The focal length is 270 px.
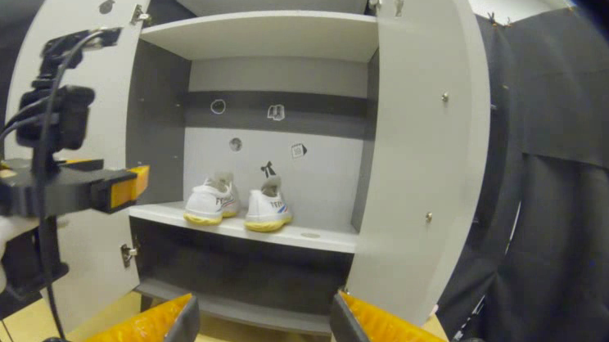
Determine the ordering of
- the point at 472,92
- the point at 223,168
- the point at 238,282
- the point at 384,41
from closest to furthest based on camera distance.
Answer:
the point at 472,92
the point at 384,41
the point at 238,282
the point at 223,168

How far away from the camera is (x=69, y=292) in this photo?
0.26 metres

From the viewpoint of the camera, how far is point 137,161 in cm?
47.9

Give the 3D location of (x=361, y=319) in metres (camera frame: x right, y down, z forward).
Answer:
(0.033, 0.085, 0.113)

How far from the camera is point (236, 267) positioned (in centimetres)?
63.2

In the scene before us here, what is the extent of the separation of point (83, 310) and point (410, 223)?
54.4cm

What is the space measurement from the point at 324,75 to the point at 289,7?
25.7 cm

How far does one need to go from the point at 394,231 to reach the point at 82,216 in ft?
1.54

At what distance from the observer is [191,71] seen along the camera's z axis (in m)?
0.67

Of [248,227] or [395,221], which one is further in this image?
[248,227]

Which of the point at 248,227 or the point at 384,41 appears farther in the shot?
the point at 248,227

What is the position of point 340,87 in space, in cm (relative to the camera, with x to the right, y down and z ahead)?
(9.7, -24.6, 64.2)

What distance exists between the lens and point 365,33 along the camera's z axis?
433 millimetres

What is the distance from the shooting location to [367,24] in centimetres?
39.4

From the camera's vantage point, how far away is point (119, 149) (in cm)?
41.7

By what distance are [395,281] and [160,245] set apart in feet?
1.93

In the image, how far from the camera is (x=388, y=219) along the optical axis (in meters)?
0.28

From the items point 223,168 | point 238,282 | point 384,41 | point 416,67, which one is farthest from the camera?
point 223,168

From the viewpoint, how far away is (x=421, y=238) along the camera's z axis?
18.8 cm

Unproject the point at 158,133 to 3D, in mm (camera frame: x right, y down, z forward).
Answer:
(-346, -112, 555)

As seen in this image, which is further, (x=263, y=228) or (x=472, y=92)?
(x=263, y=228)

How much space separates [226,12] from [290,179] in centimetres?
59.7

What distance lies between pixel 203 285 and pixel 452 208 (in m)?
0.56
